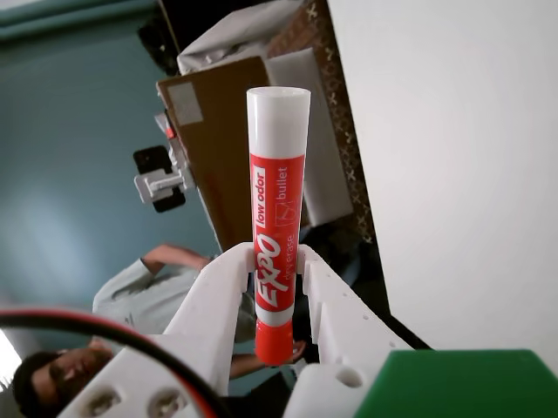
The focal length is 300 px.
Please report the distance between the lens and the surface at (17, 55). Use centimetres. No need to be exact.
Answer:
169
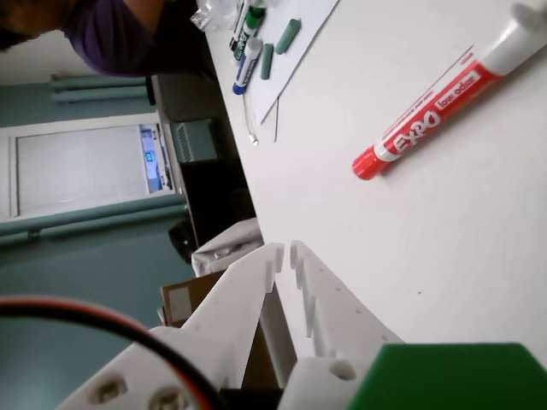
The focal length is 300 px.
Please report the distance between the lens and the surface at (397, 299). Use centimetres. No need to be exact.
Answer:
22
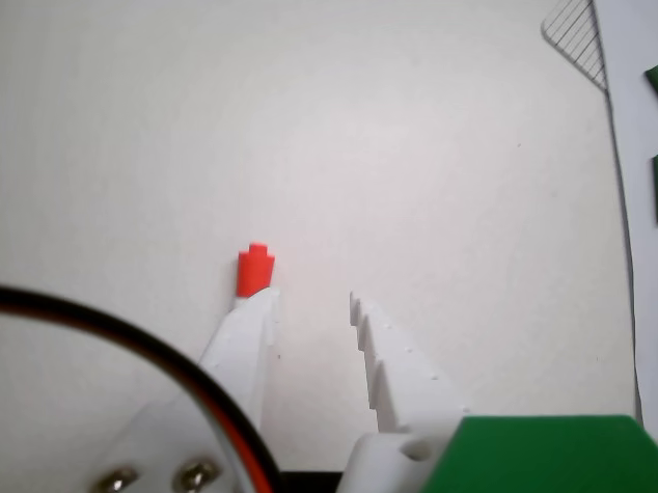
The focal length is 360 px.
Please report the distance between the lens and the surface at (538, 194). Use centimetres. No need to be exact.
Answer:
23
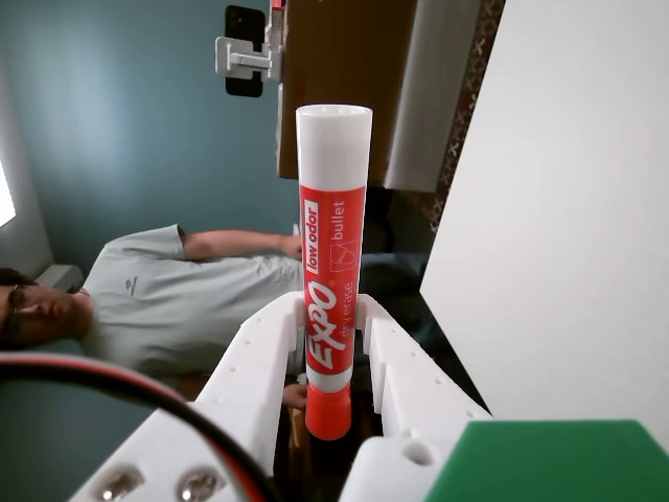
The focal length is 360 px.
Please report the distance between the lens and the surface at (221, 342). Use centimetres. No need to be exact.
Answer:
86
